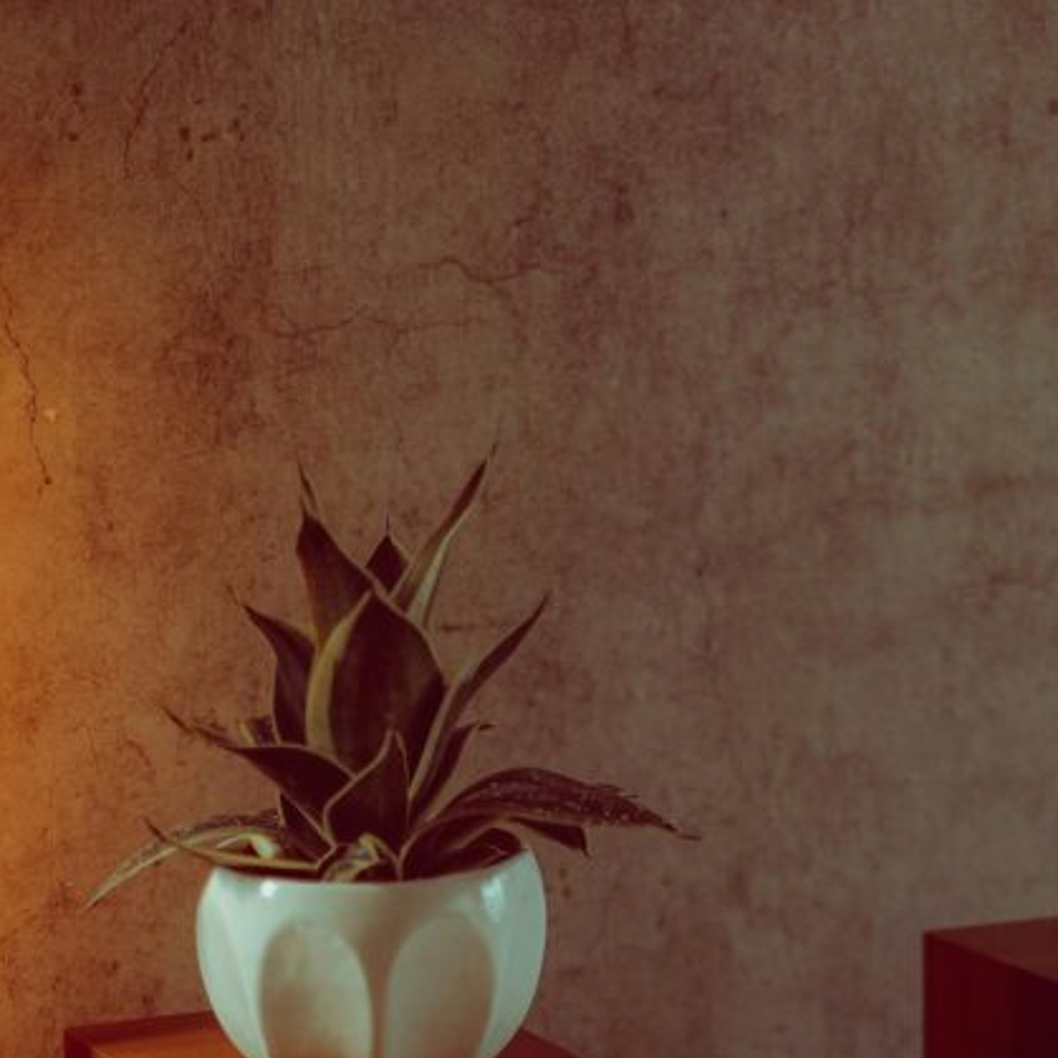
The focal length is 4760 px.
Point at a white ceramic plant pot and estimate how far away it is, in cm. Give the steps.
Position in the image: (372, 973)
Edge pixels: (203, 980), (541, 965)
Apparent size = √((541 − 203)² + (980 − 965)²) = 338 px
Actual size ≈ 11.8 cm
Depth = focal length × actual size / apparent size = 4760 × 11.8 / 338 = 166.2 cm
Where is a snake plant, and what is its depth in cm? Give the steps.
Position in the image: (374, 733)
Edge pixels: (92, 900), (541, 614)
Apparent size = √((541 − 92)² + (900 − 614)²) = 532 px
Actual size ≈ 18.9 cm
Depth = focal length × actual size / apparent size = 4760 × 18.9 / 532 = 169.1 cm
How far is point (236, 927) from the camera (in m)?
1.665
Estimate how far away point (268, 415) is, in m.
1.885
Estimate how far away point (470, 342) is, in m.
1.916
